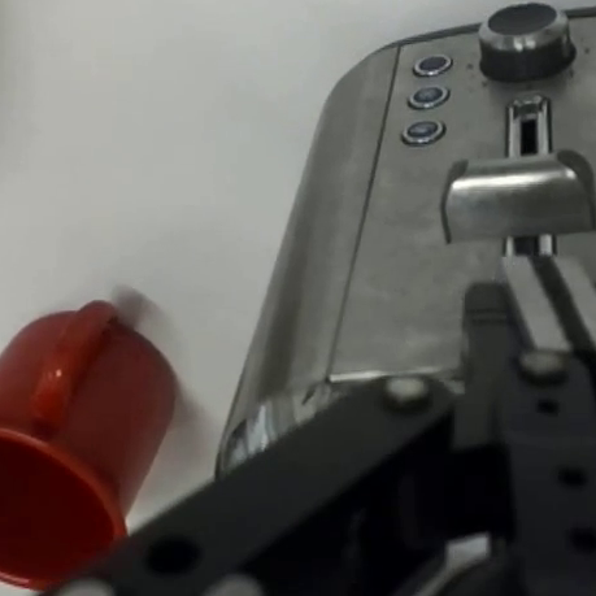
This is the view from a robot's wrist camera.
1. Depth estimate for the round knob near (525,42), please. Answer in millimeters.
250 millimeters.
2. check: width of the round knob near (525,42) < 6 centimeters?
Yep.
